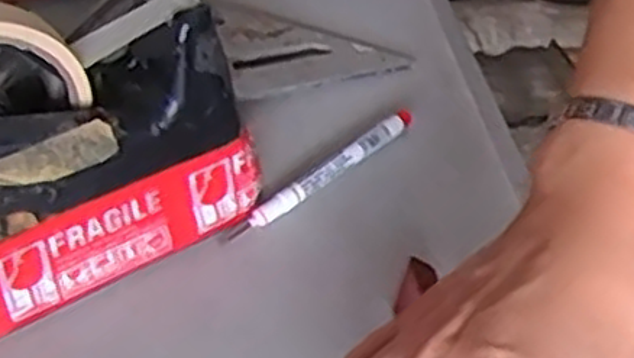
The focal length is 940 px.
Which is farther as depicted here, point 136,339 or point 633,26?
point 136,339

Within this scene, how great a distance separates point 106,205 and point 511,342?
0.183 metres

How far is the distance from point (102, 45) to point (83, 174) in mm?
54

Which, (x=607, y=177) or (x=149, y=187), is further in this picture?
(x=149, y=187)

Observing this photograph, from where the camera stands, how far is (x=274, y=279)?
437mm

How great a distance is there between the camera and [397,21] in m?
0.583

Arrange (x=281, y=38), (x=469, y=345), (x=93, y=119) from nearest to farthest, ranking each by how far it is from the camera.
(x=469, y=345)
(x=93, y=119)
(x=281, y=38)

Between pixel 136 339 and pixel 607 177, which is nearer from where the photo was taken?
pixel 607 177

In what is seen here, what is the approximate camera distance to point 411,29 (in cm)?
57.5

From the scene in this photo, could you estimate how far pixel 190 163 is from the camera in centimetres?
41.7

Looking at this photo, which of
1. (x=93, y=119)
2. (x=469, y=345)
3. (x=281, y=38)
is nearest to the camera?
(x=469, y=345)

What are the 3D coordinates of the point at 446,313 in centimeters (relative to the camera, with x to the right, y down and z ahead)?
(4.6, 4.7, 33.4)

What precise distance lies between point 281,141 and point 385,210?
7.3cm

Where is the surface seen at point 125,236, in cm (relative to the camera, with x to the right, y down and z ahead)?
(-8.4, 2.5, 41.5)

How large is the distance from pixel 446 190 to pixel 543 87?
4.212ft

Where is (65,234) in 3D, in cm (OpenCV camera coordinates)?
(-10.5, 2.3, 39.6)

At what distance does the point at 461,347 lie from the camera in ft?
1.034

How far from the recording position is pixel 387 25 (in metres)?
0.579

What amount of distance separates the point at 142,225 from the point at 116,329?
46 millimetres

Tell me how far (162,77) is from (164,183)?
4.8 cm

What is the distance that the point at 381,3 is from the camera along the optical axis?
1.970 feet

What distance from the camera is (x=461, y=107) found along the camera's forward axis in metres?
0.524

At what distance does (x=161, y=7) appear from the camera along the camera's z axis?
1.286ft
